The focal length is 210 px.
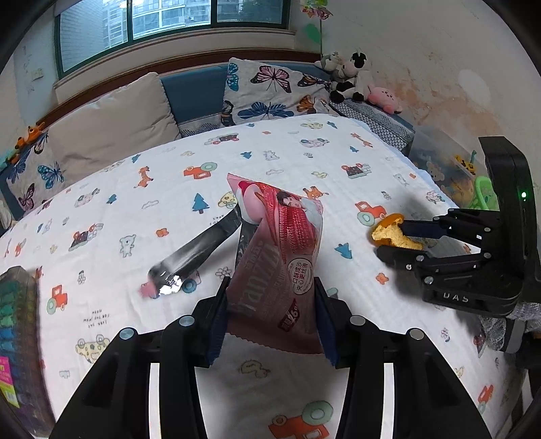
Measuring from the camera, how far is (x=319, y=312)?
0.10m

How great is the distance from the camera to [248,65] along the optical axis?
2.511ft

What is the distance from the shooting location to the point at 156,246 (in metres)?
0.18

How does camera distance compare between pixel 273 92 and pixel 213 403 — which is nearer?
pixel 213 403

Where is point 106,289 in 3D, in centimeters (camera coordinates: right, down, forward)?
(-15.4, 5.6, 14.5)

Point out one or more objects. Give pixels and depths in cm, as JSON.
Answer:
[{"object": "snack wrapper", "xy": [277, 257], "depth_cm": 10.6}, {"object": "bed", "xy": [101, 216], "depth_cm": 19.9}]

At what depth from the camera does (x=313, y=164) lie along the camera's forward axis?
10.77 inches

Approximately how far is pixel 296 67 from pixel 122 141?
100.0 centimetres

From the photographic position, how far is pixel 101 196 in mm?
221

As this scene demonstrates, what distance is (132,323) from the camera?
131 mm

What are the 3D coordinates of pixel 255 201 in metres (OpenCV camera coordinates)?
(-0.008, -0.016, 0.115)

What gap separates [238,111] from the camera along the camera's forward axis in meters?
0.85

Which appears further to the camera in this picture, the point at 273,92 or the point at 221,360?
the point at 273,92

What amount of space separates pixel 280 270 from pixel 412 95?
1272 mm

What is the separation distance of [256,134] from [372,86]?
3.436 feet

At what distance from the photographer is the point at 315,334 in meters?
0.10

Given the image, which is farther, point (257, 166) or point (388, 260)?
point (257, 166)

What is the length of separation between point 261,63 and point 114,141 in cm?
76.7
